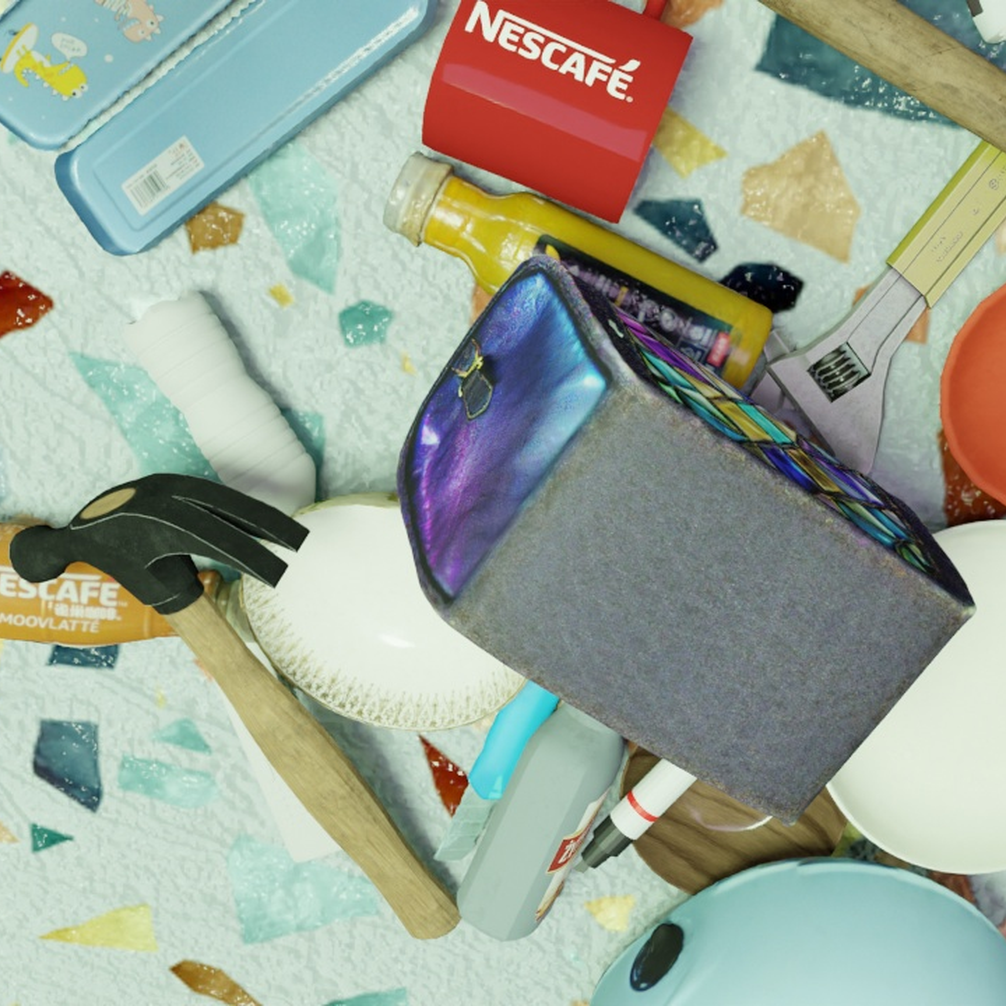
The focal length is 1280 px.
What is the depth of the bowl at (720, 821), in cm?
68.1
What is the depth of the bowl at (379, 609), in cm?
63.6
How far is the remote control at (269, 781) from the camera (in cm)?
70.2
